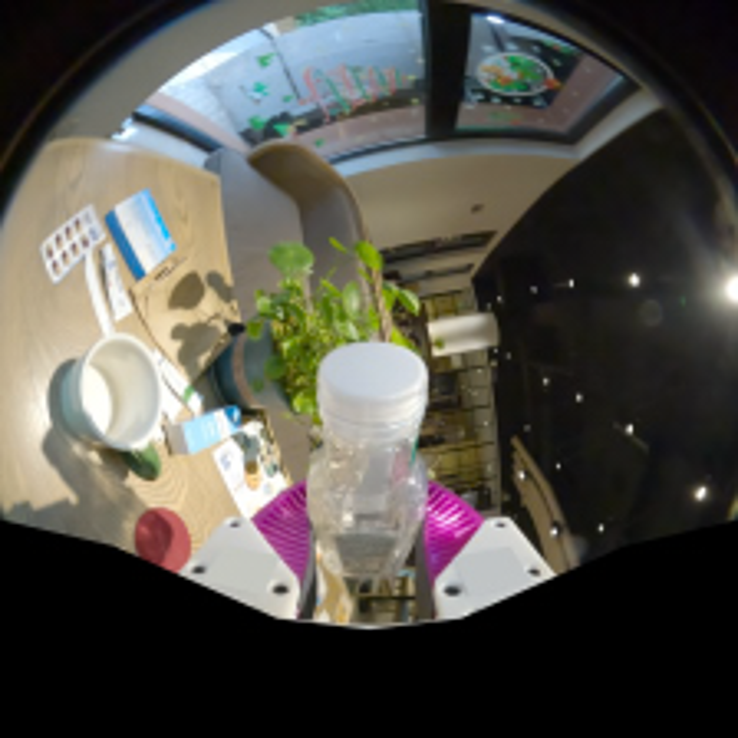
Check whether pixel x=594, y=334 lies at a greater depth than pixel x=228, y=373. Yes.
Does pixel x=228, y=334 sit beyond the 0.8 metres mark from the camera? No.
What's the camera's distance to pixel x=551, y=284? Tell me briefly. Depth: 3.28 metres.
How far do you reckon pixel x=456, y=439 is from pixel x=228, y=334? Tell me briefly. Just about 6.57 metres.
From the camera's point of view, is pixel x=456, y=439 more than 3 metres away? Yes.
